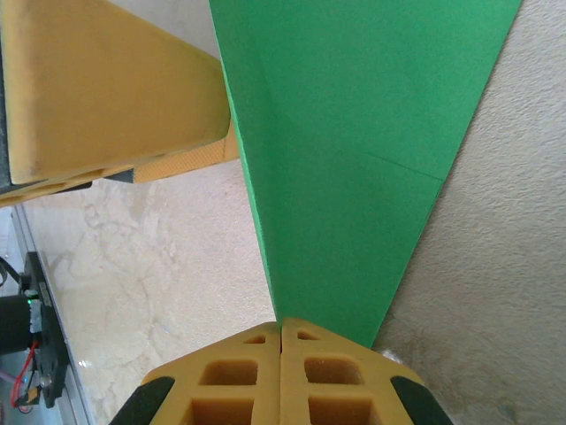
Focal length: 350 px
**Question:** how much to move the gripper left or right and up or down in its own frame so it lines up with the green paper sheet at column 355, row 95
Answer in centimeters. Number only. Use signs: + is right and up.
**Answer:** [2.1, 5.6]

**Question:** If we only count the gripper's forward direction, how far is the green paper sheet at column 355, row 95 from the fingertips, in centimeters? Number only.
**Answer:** 4.1

